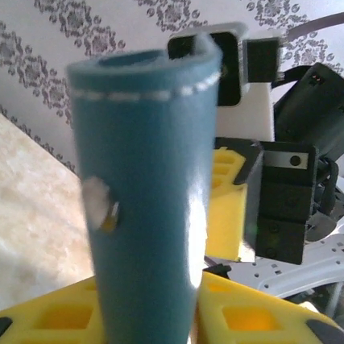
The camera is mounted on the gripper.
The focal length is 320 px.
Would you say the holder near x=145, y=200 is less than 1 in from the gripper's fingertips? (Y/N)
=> N
